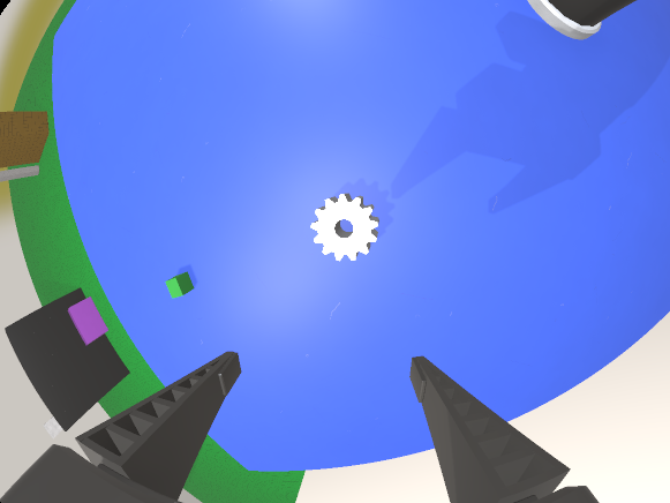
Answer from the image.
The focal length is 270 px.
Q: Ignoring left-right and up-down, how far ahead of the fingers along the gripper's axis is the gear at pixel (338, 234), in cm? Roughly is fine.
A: 10 cm
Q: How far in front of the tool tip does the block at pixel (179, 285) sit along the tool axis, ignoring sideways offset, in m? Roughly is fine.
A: 0.14 m
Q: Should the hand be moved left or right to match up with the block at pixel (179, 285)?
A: left
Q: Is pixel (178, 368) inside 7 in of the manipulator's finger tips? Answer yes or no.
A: no
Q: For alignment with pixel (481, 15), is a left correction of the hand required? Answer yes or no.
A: no
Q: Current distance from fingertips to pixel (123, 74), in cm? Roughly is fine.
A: 41 cm
